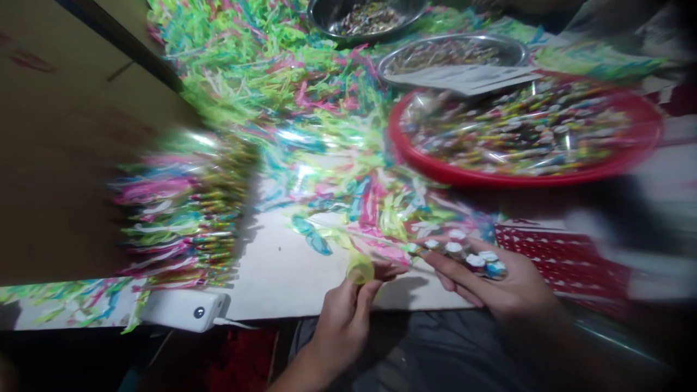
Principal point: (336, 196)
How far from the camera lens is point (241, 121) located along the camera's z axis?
0.536m

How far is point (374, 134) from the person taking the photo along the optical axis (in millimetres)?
419

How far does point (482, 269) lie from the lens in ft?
0.487

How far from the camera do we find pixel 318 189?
38.1 cm

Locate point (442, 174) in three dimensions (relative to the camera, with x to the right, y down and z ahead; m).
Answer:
(0.162, -0.045, 0.262)

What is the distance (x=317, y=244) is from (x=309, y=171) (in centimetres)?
24.0

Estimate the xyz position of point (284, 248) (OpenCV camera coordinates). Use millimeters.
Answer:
(-108, 143, 361)

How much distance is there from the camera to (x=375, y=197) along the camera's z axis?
333mm

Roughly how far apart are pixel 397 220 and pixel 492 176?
6.15 inches

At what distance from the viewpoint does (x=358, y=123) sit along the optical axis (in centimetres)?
44.5

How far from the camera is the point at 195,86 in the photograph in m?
0.536

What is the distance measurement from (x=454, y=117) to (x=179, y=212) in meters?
0.600

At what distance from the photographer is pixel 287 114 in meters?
0.533

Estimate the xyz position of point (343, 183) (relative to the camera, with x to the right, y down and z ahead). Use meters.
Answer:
(0.014, -0.036, 0.347)

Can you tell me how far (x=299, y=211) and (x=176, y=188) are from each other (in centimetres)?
25.0

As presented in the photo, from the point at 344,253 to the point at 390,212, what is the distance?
0.135 m

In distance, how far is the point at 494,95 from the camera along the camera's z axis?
30.0 cm

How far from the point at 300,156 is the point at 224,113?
0.341 metres
